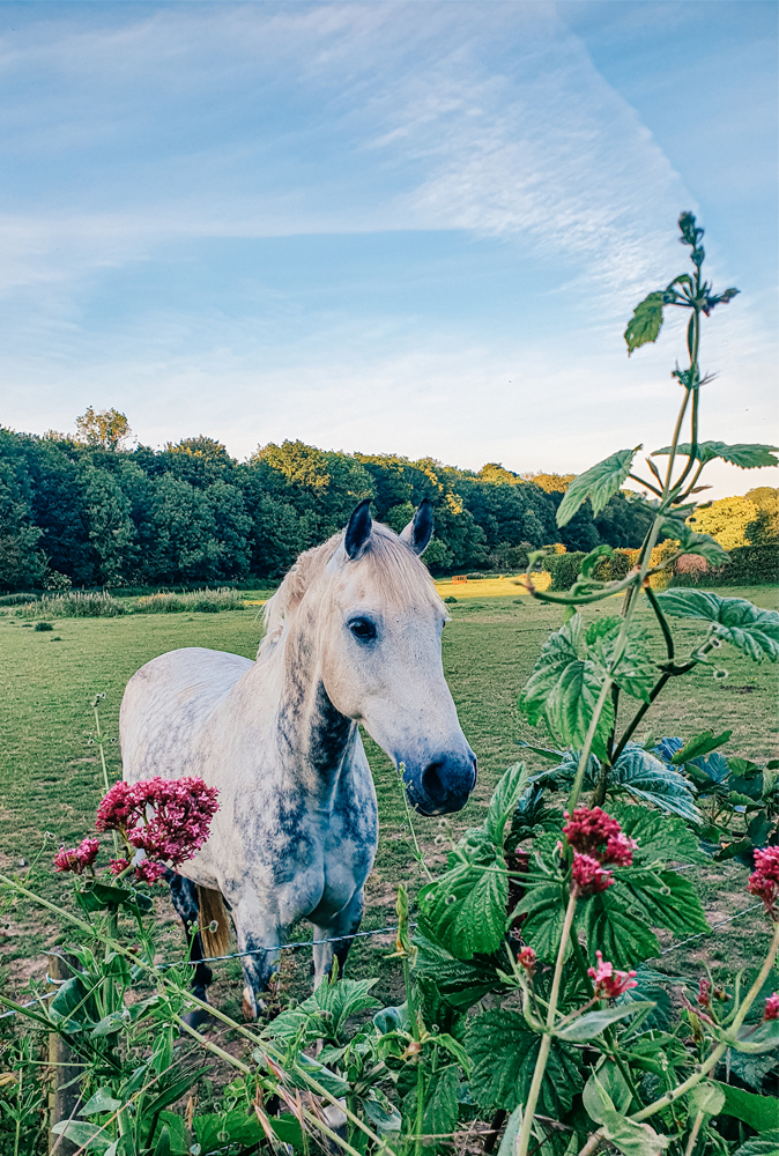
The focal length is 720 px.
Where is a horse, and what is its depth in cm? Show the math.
Location: (303, 746)
Edge pixels: (202, 999), (421, 503)
Apparent span = sqrt((421 - 202)**2 + (999 - 503)**2) = 542 px
Actual span ~ 146.6 cm
Depth = focal length * actual span / apparent span = 720 * 146.6 / 542 = 194.7 cm
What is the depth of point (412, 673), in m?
1.64
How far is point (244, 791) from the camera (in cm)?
202.0
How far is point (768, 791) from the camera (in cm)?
126.2
